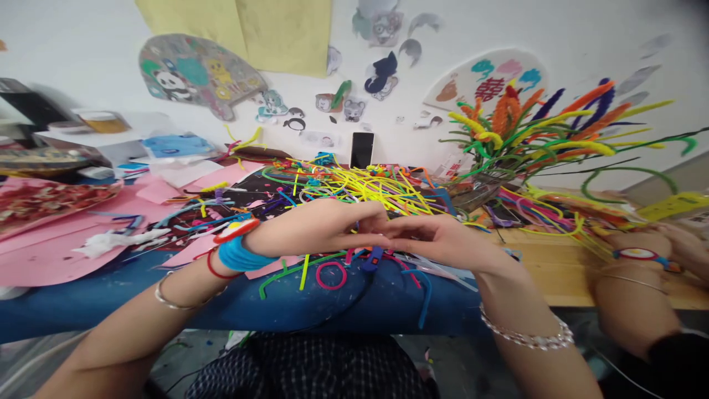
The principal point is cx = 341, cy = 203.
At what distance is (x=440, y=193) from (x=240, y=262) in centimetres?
53.7

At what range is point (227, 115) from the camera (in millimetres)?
544

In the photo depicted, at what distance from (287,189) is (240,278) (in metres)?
0.281

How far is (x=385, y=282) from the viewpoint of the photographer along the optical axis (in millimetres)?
299

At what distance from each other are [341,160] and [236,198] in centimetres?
40.8

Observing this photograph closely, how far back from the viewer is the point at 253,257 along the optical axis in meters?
0.143

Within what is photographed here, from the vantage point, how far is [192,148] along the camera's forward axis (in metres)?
0.475

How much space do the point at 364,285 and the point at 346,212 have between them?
225 mm

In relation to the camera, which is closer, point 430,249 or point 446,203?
point 430,249

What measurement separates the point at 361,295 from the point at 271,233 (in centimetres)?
23.0

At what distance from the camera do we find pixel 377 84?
477 millimetres

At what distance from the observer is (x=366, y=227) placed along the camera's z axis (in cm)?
19.2

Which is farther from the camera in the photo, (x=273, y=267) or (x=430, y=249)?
(x=273, y=267)

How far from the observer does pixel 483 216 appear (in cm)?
51.8

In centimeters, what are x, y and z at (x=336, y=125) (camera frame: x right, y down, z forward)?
(-1.7, -33.8, 57.3)

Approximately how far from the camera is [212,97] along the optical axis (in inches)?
19.57

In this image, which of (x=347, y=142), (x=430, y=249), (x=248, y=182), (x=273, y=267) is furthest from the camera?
(x=347, y=142)

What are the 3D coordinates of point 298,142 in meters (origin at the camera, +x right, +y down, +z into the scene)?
(-0.154, -0.288, 0.626)

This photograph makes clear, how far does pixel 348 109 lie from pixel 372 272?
583 millimetres

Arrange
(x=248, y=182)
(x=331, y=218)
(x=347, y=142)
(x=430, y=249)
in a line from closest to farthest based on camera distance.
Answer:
(x=331, y=218)
(x=430, y=249)
(x=248, y=182)
(x=347, y=142)

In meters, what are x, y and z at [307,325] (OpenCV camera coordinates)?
(-0.053, 0.252, 0.274)

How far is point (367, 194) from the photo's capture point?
1.593 feet
